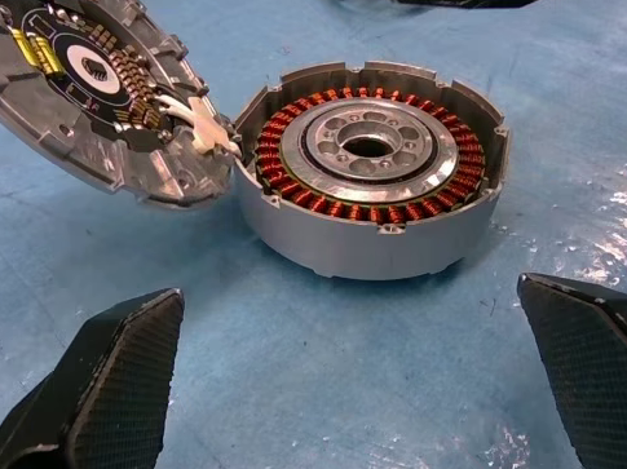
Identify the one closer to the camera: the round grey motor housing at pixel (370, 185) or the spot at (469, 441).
the spot at (469, 441)
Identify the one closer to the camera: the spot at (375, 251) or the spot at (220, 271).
the spot at (375, 251)
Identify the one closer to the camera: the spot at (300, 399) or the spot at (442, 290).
the spot at (300, 399)
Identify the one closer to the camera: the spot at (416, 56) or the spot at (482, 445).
the spot at (482, 445)
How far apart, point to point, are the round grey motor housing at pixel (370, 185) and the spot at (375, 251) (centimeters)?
2.4 centimetres
